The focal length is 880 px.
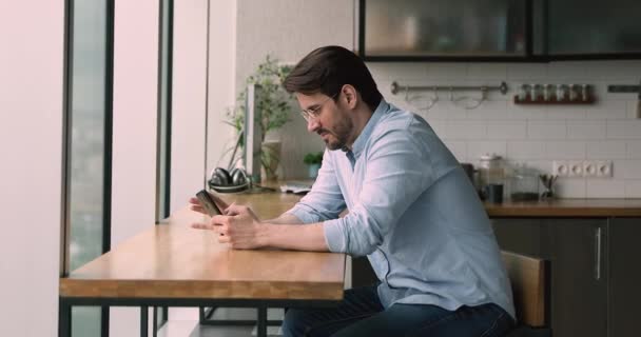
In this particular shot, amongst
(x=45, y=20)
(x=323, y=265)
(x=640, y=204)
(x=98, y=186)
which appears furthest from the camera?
(x=640, y=204)

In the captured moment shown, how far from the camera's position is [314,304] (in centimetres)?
199

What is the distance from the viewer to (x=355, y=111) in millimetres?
2588

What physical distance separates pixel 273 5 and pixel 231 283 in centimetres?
372

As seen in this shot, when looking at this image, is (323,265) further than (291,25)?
No

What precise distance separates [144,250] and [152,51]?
1.97 meters

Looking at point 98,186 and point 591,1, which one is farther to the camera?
point 591,1

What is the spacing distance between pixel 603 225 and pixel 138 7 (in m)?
2.62

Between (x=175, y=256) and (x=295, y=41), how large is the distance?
329 centimetres

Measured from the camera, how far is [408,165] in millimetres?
2371

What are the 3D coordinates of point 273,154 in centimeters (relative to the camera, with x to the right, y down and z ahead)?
(-28, -9, 533)

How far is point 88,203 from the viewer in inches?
135

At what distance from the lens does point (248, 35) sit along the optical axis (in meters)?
5.48

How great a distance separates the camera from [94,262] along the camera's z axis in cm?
224

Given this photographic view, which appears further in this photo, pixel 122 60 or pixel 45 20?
pixel 122 60

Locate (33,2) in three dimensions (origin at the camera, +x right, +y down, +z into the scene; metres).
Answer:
(-0.91, -0.53, 2.78)

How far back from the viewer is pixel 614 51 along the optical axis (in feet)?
16.1

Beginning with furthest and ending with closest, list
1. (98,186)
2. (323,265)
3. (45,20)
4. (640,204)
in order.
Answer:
(640,204) → (98,186) → (45,20) → (323,265)

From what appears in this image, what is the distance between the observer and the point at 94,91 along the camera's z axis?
3.45 metres

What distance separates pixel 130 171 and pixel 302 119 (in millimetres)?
1575

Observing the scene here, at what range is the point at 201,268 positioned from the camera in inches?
85.3

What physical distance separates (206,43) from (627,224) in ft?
8.98

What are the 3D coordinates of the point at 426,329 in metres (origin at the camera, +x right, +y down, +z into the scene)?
(0.28, 0.42, 2.30)
